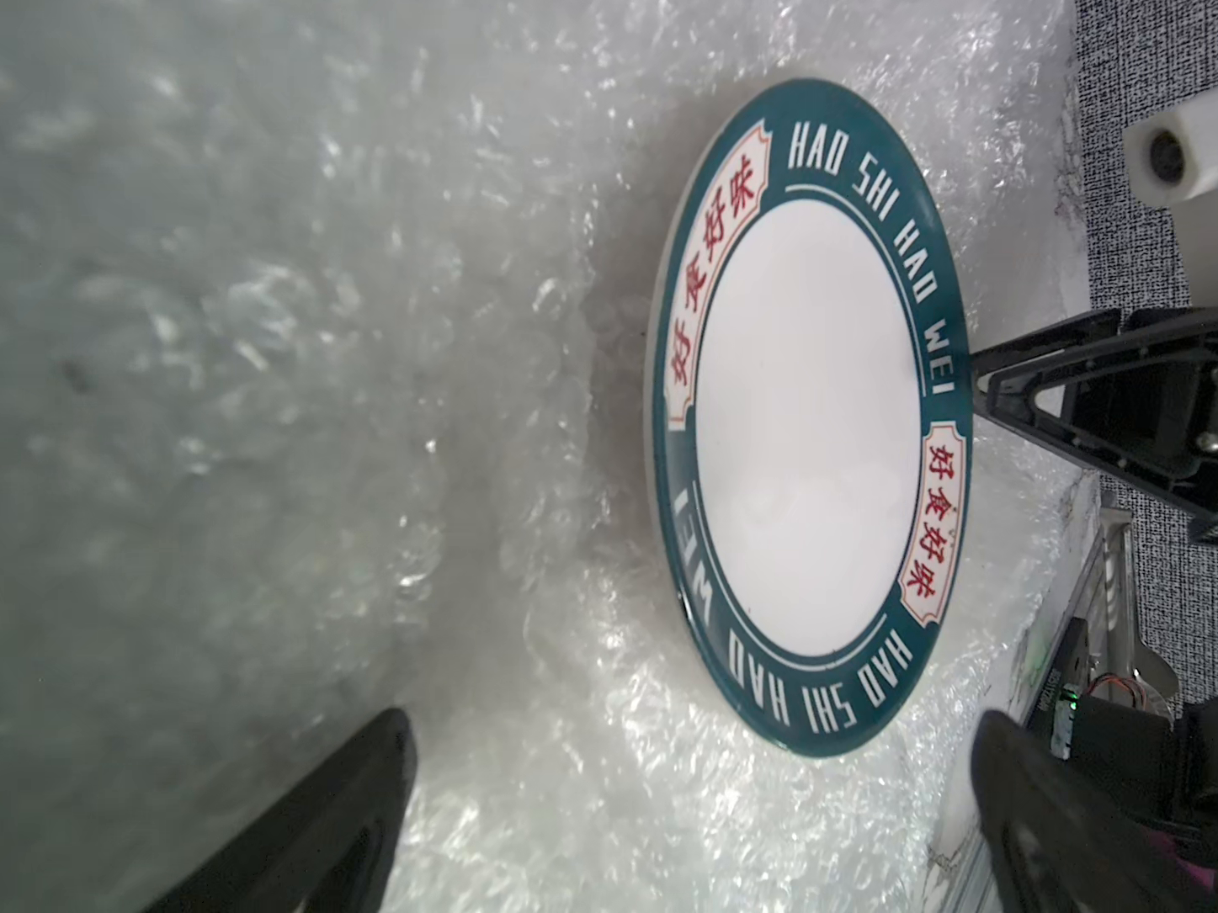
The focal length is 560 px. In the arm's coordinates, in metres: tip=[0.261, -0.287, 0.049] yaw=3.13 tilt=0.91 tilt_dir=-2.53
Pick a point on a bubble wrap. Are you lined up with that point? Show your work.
Bubble wrap: pixel (279, 164)
Where the gripper would land if lowered straight down: (553, 668)
Gap right in the image: about -0.049 m
Gap up in the image: about 0.084 m
Image right, in the arm's axes = (cos(yaw), sin(yaw)) = (cos(3.13), sin(3.13)) = (-1.000, 0.012)
Image up, in the arm's axes = (-sin(yaw), cos(yaw)) = (-0.012, -1.000)
Move = gap right * image right + gap up * image up = -0.049 * (-1.000, 0.012) + 0.084 * (-0.012, -1.000) = (0.048, -0.085) m
Target = tip + move = (0.261, -0.287) + (0.048, -0.085) = (0.309, -0.372) m
Distance to move = sqrt(0.048^2 + (-0.085)^2) = 0.098 m
Lined up (within 0.02 m)? 0.098 >= 0.02, so no
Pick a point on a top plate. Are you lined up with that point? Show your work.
Top plate: pixel (807, 402)
Where the gripper would land if lowered straight down: (553, 668)
Gap right in the image: about 0.087 m
Gap up in the image: about 0.054 m
Image right, in the arm's axes = (cos(yaw), sin(yaw)) = (cos(3.13), sin(3.13)) = (-1.000, 0.012)
Image up, in the arm's axes = (-sin(yaw), cos(yaw)) = (-0.012, -1.000)
Move = gap right * image right + gap up * image up = 0.087 * (-1.000, 0.012) + 0.054 * (-0.012, -1.000) = (-0.088, -0.053) m
Target = tip + move = (0.261, -0.287) + (-0.088, -0.053) = (0.173, -0.340) m
Distance to move = sqrt((-0.088)^2 + (-0.053)^2) = 0.103 m
Lined up (within 0.02 m)? 0.103 >= 0.02, so no
